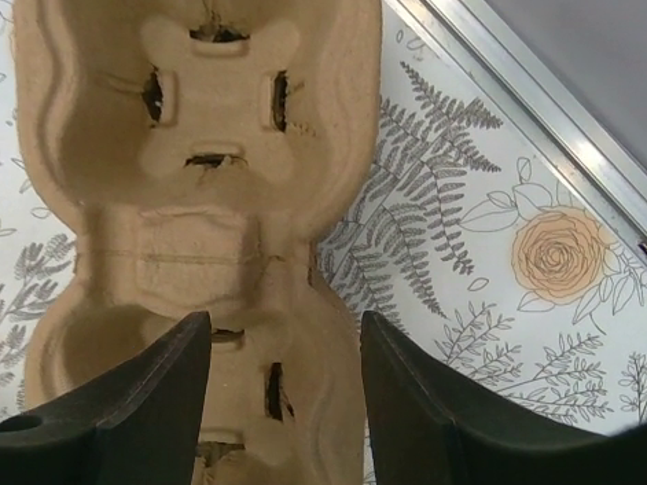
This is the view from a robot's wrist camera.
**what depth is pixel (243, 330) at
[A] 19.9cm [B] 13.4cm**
A

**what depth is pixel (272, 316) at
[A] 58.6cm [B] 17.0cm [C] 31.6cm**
B

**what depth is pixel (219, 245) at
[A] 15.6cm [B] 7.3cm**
A

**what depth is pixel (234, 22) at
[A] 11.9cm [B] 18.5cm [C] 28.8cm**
B

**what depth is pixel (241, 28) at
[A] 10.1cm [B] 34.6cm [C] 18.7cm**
C

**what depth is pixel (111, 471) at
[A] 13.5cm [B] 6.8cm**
B

